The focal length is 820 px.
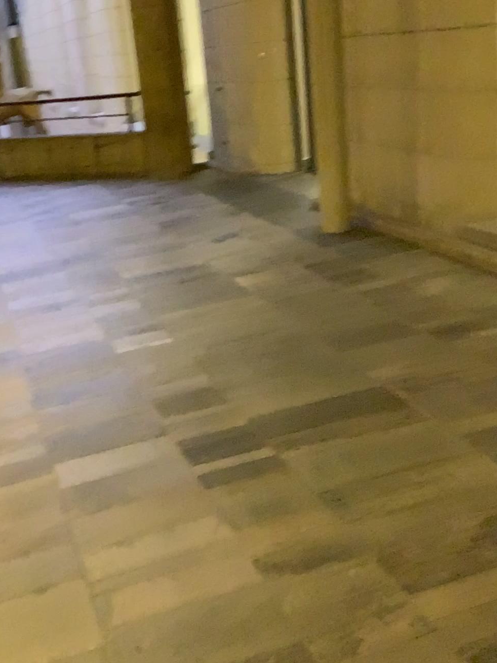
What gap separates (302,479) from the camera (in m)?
2.76

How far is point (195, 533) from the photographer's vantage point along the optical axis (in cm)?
251

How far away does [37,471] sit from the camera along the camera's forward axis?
296 cm

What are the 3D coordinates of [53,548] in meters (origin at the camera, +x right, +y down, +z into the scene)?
(-0.59, 0.66, 2.49)

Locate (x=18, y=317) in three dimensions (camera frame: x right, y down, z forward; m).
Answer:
(-1.32, -0.08, 4.63)

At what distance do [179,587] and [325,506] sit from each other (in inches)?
21.9

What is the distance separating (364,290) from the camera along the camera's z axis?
4488mm

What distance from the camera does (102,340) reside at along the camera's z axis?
4.19 metres

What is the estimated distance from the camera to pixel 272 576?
229 cm

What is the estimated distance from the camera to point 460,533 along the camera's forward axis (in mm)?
2398

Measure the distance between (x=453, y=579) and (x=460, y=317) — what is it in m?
1.97

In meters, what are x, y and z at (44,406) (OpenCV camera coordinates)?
(-0.87, 0.32, 3.50)

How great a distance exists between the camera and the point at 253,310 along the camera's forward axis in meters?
4.38

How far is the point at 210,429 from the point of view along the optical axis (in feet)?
10.4

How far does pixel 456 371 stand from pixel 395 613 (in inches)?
59.8

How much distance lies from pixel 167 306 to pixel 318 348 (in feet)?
3.61
